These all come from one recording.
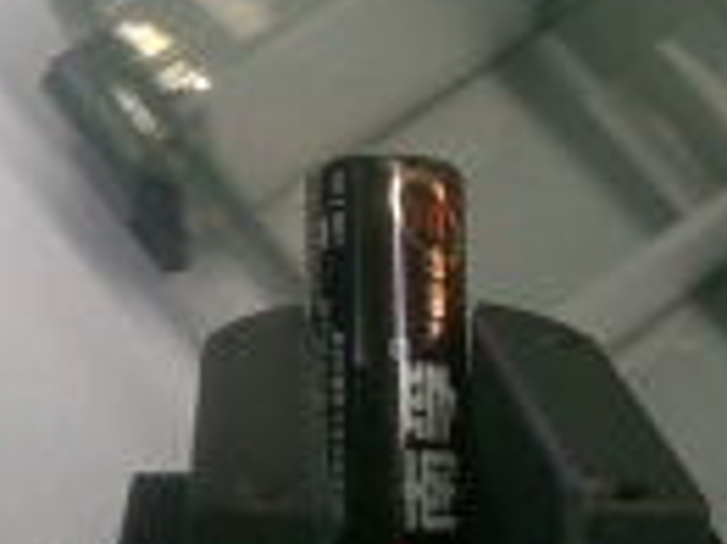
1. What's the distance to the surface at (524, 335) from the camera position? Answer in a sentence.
The camera sees the surface at (524, 335) at a depth of 96 millimeters.
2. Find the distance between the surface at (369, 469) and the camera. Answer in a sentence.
The depth of the surface at (369, 469) is 92 millimeters.
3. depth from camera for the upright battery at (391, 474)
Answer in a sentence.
The distance between the lens and the upright battery at (391, 474) is 92 millimeters.
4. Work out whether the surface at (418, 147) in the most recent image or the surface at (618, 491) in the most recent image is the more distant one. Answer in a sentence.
From the camera's viewpoint, the farther of the surface at (418, 147) in the most recent image and the surface at (618, 491) in the most recent image is the surface at (418, 147) in the most recent image.
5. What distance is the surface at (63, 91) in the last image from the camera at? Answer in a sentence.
The surface at (63, 91) in the last image has a depth from the camera of 163 millimeters.
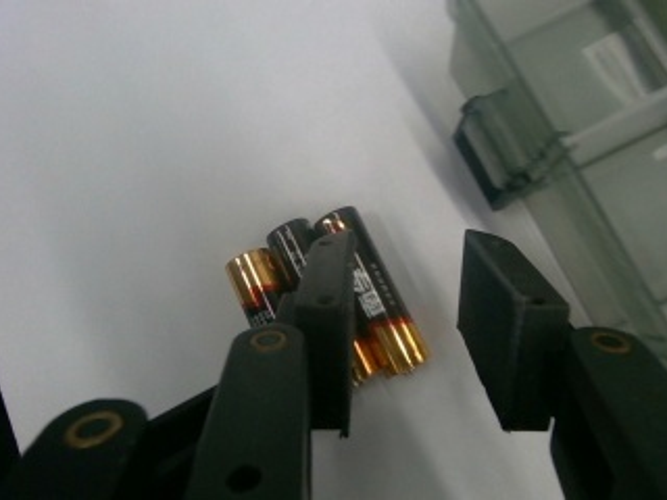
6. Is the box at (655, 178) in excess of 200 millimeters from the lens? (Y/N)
N.
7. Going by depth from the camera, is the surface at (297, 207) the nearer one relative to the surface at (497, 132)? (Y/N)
N.
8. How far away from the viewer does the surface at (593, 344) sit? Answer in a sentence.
Seen from the camera, the surface at (593, 344) lies at a depth of 65 millimeters.
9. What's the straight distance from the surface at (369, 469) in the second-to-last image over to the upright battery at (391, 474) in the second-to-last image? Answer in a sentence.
The surface at (369, 469) in the second-to-last image and the upright battery at (391, 474) in the second-to-last image sit about 2 millimeters from each other.
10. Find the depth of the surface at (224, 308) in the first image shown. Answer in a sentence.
Measured from the camera, the surface at (224, 308) in the first image shown is 183 millimeters away.
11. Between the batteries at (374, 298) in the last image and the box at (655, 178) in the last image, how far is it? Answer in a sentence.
Measured point to point, the box at (655, 178) in the last image and the batteries at (374, 298) in the last image are 92 millimeters apart.
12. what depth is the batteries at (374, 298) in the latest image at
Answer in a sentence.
Measured from the camera, the batteries at (374, 298) in the latest image is 123 millimeters away.
